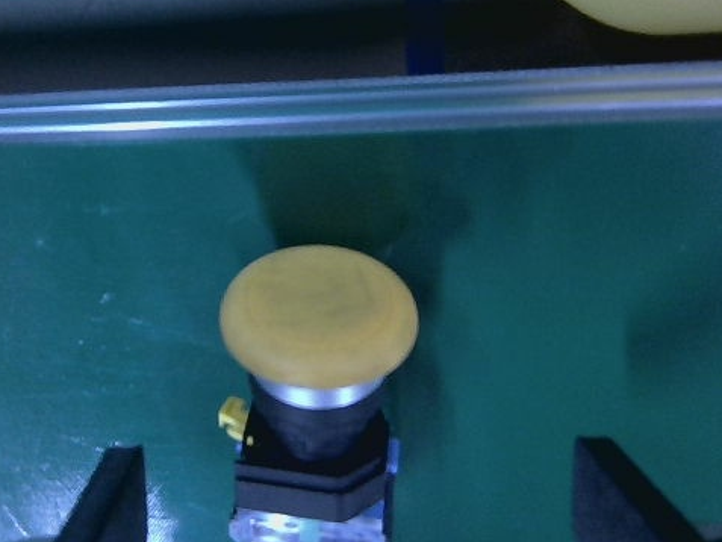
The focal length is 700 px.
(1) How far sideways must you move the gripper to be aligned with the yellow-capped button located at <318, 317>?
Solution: 0.9cm to the left.
